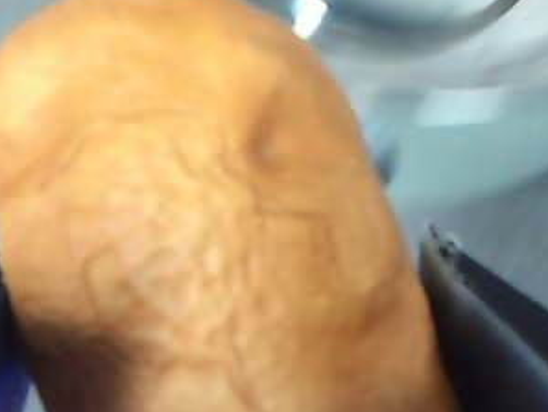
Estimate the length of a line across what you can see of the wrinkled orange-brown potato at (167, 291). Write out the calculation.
Real size ≈ 4.8 cm
Endpoints: (20, 334), (398, 224)
Apparent size = √((398 - 20)² + (334 - 224)²) = 394 px
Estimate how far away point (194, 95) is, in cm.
9.4
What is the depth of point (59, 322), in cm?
9.4
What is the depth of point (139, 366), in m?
0.089
